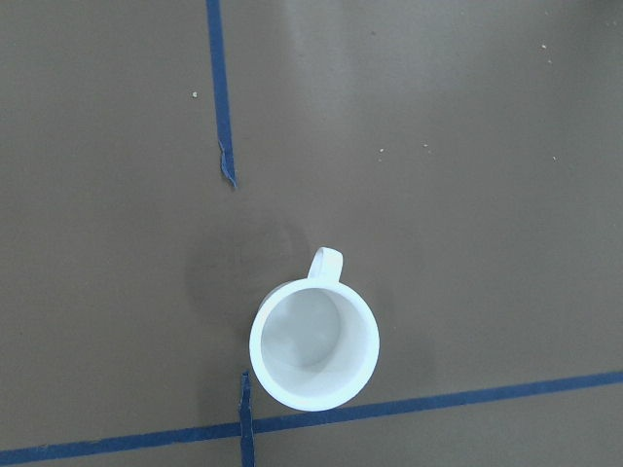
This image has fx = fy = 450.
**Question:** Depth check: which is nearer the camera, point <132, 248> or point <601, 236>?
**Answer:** point <132, 248>

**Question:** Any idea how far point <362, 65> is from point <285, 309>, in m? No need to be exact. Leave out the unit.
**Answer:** 0.20

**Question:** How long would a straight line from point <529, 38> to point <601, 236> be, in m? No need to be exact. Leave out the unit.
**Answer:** 0.17

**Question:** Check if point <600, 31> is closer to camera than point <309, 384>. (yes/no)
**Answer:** No

